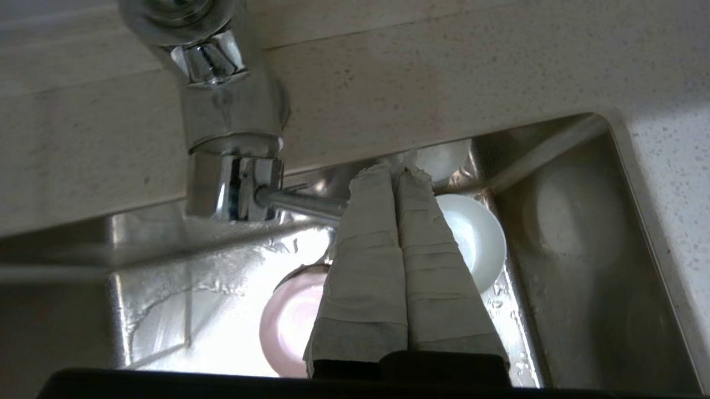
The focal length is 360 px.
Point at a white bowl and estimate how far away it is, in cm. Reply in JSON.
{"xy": [472, 220], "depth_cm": 41.0}
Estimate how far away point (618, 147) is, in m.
0.244
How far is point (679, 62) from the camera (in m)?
0.253
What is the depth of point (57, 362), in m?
0.324
